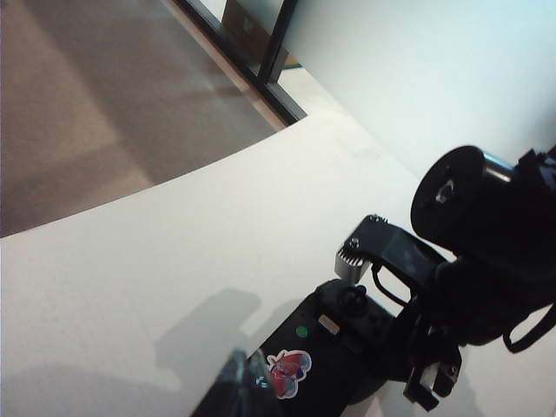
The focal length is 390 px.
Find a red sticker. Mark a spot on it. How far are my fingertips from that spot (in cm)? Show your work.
Where the fingertips would meet: at (246, 367), depth ≈ 9.5 cm
Red sticker: at (288, 371), depth ≈ 31.8 cm
Ahead = object depth − fingertip depth = 31.8 − 9.5 = 22.3 cm
Right of the fingertips ≈ 1.2 cm
Down from the fingertips ≈ 9.2 cm
Straight-line distance = √(ahead² + right² + down²) = √(22.3² + 1.2² + 9.2²) = 24.2 cm
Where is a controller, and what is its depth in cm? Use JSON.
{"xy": [322, 364], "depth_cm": 33.0}
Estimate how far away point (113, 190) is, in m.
1.27
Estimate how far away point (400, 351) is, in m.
0.34
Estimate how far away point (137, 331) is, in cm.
32.4
